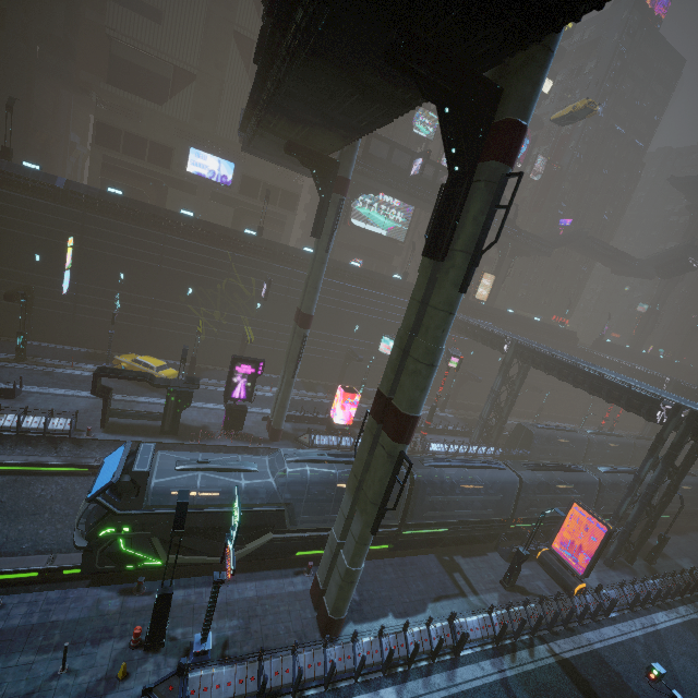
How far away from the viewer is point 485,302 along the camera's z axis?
5178cm

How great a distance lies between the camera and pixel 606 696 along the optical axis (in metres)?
15.1

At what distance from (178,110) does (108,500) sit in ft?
148

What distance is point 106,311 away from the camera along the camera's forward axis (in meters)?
31.8

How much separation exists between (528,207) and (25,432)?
234 feet

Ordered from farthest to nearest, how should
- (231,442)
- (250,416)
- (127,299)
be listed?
(127,299) → (250,416) → (231,442)

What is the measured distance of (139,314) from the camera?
3300cm

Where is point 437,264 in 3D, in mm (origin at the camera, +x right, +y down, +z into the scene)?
(2941, -2797, 11547)

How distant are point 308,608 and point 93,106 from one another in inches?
2608

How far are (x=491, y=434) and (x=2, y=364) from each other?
138 feet

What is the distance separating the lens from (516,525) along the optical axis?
22.5 m

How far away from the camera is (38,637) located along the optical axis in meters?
11.5

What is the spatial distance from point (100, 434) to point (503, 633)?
24.3m

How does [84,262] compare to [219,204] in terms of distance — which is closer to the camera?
[84,262]

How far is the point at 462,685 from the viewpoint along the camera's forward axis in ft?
45.5

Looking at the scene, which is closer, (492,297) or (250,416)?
(250,416)

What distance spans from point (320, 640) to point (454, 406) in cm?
3830

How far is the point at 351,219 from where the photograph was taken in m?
47.3

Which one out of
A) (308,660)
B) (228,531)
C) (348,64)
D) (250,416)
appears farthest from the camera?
(250,416)

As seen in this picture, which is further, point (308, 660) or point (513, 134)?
point (308, 660)

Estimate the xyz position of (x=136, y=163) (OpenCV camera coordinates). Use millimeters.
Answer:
(-24958, -21879, 41062)

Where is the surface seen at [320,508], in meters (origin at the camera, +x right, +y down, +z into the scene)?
(-1.45, 8.00, 17.47)

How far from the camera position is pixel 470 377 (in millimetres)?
47375
